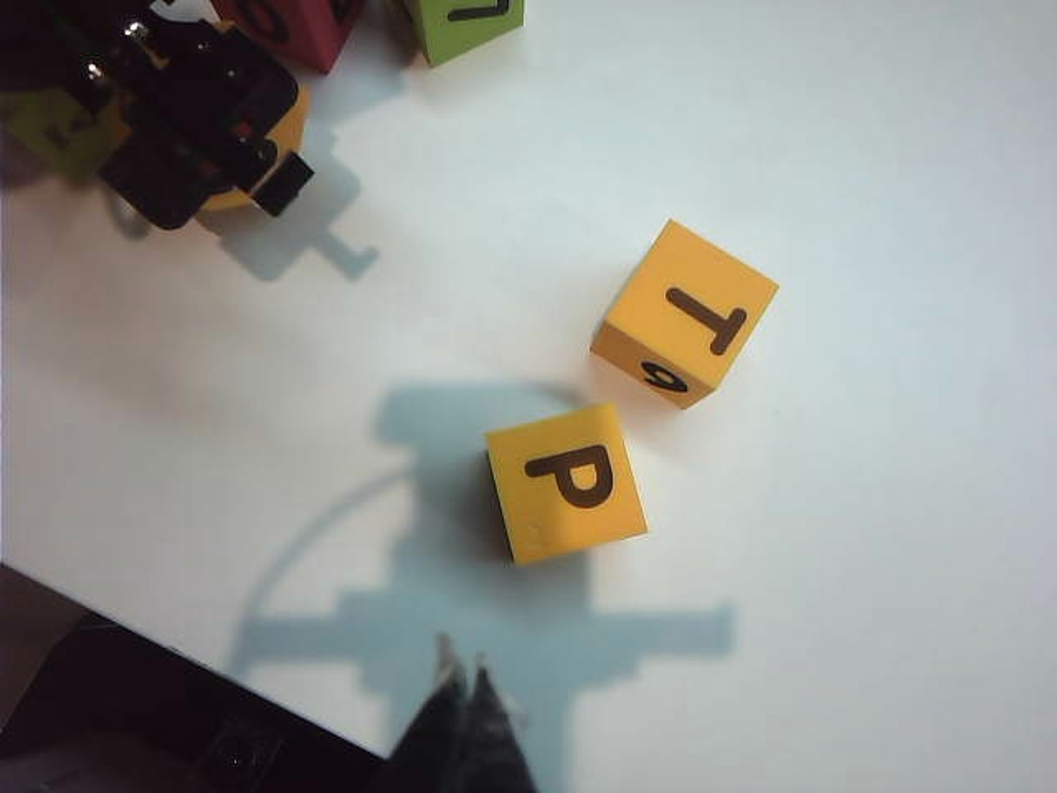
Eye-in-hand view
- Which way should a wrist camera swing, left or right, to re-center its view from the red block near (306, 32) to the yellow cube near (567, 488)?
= right
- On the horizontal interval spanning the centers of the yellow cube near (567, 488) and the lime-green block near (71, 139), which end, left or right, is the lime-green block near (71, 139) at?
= left
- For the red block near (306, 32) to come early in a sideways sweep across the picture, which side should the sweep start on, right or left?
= left
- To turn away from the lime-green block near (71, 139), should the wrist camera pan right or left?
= right
